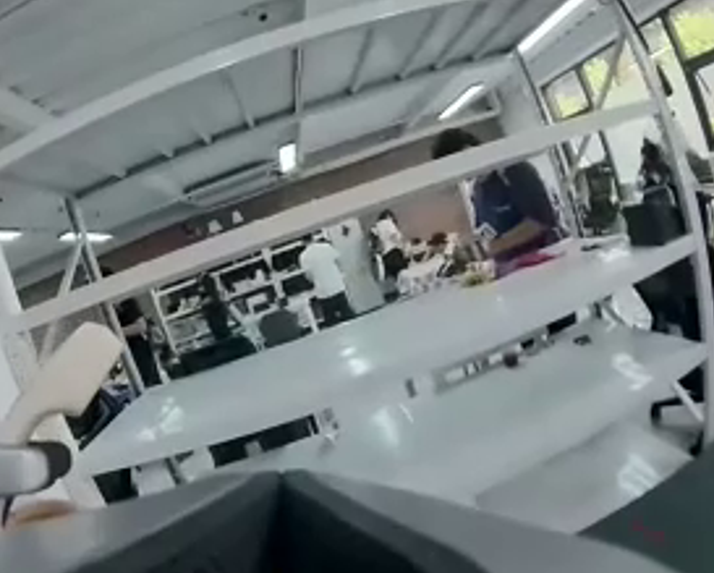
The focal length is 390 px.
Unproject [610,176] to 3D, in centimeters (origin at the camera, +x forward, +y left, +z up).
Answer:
(513.9, -359.4, 149.5)

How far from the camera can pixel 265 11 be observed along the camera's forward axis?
2190 millimetres

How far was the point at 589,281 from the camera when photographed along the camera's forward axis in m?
1.04

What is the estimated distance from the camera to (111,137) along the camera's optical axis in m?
0.95

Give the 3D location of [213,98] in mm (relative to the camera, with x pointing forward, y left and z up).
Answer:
(1016, 399, 546)

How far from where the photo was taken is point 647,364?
1180mm

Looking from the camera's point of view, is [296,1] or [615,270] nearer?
[615,270]

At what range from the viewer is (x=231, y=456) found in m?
1.65

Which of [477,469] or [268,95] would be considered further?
[268,95]

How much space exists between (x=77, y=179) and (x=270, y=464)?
1.27 meters

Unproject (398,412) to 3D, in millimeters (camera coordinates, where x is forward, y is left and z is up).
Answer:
(1493, -167, -478)

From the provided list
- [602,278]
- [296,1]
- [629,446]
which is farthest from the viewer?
[296,1]

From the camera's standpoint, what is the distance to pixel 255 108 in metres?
1.24

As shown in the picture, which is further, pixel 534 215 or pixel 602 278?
pixel 534 215

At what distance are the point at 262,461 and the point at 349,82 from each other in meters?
1.46

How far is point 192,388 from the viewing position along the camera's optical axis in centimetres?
126.2

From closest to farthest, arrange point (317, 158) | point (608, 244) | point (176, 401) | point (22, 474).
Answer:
point (22, 474), point (176, 401), point (608, 244), point (317, 158)

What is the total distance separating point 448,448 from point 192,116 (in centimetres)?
128.4

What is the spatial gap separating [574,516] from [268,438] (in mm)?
1254

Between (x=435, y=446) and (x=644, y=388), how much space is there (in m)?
0.67

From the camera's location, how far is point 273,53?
2.757 feet

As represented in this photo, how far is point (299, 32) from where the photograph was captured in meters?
0.83

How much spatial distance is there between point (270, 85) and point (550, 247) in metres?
1.25
